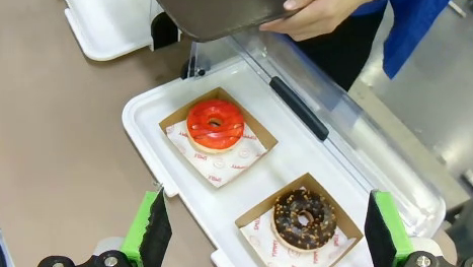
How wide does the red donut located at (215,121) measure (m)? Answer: 0.086m.
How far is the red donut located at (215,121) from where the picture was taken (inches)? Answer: 22.5in.
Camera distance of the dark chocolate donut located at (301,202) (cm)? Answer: 51.0cm.
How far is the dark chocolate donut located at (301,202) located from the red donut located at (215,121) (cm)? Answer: 18.2cm.
